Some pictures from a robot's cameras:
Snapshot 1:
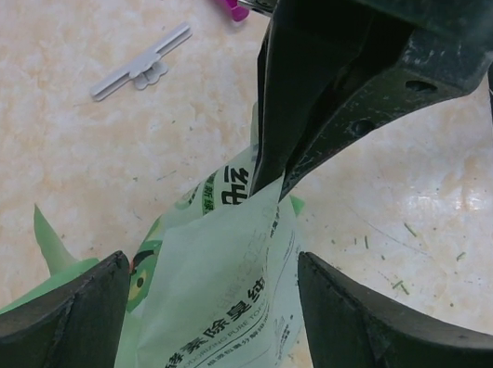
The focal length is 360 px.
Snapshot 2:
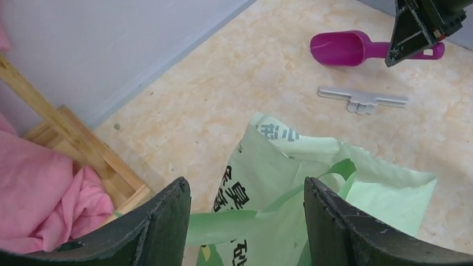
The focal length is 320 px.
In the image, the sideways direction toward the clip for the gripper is right.
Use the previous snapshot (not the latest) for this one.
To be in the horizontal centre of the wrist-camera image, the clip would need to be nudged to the right.
